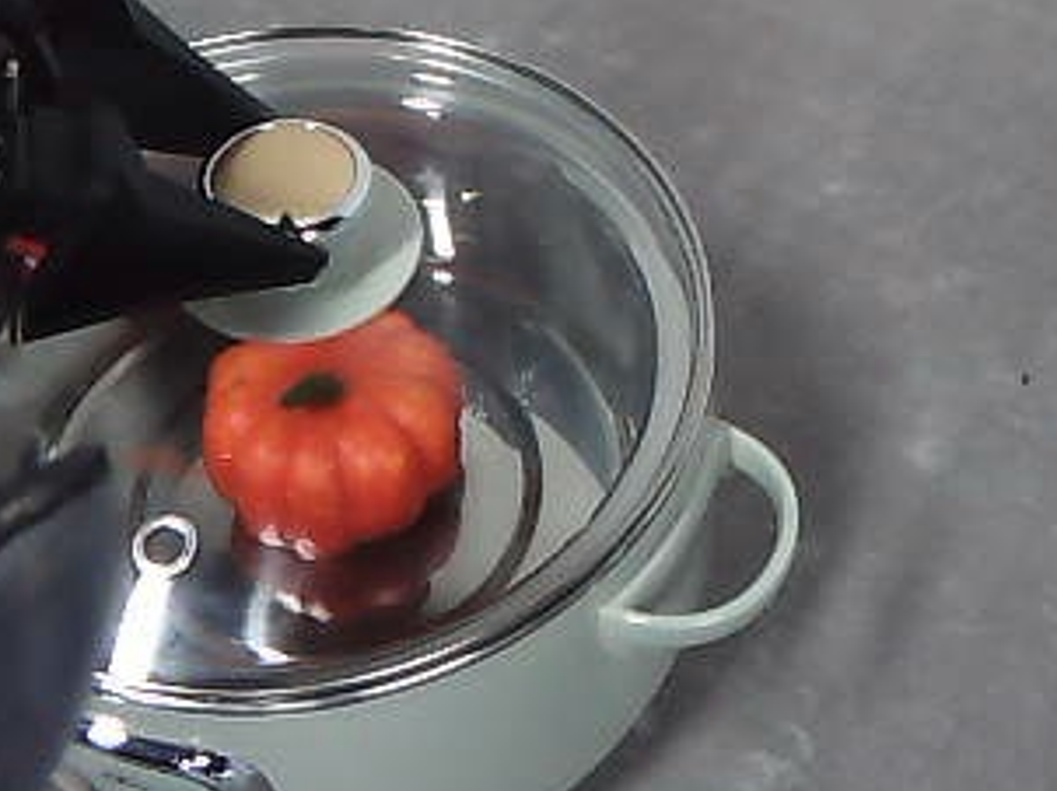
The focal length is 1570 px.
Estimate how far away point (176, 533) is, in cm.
43.8
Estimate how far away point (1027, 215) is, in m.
0.699
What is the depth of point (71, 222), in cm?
37.0
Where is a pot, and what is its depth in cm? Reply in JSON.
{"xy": [439, 754], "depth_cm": 41.7}
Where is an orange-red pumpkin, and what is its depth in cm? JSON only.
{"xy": [330, 428], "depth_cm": 47.0}
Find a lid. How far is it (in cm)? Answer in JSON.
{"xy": [547, 257], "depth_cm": 54.2}
